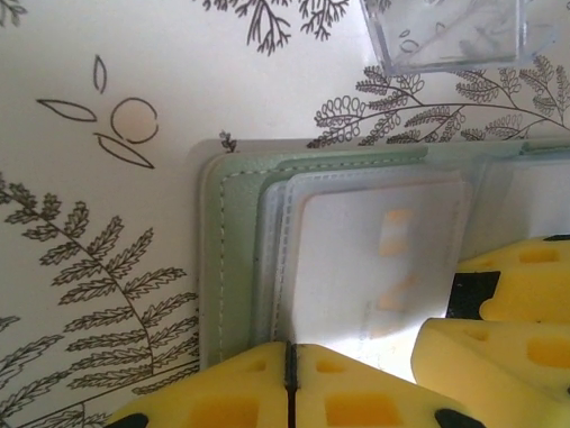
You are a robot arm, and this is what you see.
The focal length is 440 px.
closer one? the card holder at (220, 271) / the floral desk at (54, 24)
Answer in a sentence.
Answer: The floral desk sits closer.
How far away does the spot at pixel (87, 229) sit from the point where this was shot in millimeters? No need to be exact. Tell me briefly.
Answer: 70mm or so.
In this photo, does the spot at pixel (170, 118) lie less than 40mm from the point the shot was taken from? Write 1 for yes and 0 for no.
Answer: 0
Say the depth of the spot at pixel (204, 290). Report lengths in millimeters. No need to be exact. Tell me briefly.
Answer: Approximately 86mm.
